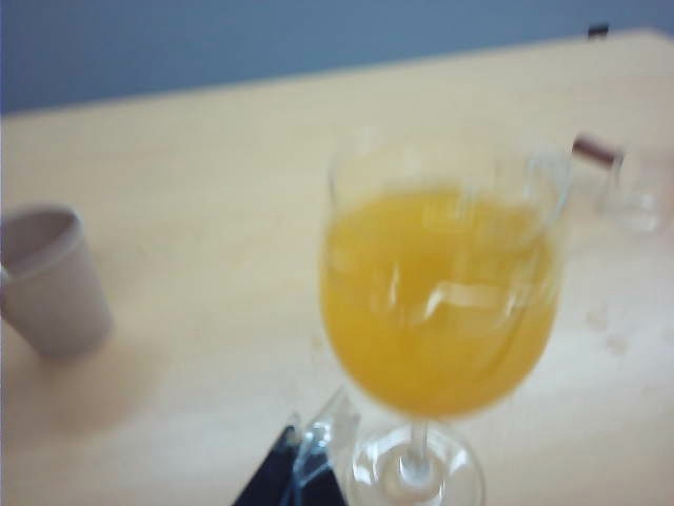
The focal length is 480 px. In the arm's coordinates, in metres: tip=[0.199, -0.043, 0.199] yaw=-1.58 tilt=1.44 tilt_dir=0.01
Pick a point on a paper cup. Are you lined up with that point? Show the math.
Paper cup: at (54, 280)
Going straight down, the gripper lands: below the picture
Offset right in the picture ≈ -0.181 m
Offset up in the picture ≈ 0.170 m
Picture right, in the arm's axes = (cos(yaw), sin(yaw)) = (cos(-1.58), sin(-1.58)) = (-0.009, -1.000)
Picture up, in the arm's axes = (-sin(yaw), cos(yaw)) = (1.000, -0.009)
Move = offset right × picture right + offset up × picture up = -0.181 × (-0.009, -1.000) + 0.170 × (1.000, -0.009) = (0.172, 0.179) m
Goal = tip + move = (0.199, -0.043) + (0.172, 0.179) = (0.371, 0.136) m
Length of the move = √(0.172² + 0.179²) = 0.248 m
Lined up (within 0.02 m)? 0.248 ≥ 0.02, so no
